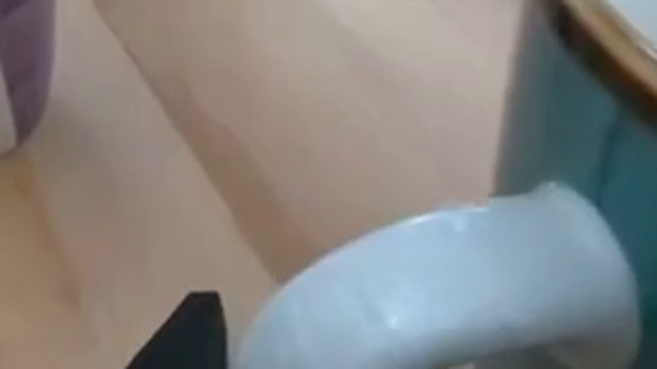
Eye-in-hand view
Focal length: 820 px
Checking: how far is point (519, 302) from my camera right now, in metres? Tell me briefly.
Point (519, 302) lies at roughly 0.081 metres from the camera.
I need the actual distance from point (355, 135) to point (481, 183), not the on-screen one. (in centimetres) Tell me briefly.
The distance from point (355, 135) to point (481, 183) is 4.0 centimetres.
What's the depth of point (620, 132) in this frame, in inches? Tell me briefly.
The distance between the lens and point (620, 132) is 3.2 inches.
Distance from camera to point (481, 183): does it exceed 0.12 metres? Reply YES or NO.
YES
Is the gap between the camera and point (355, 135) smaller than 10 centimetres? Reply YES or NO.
NO
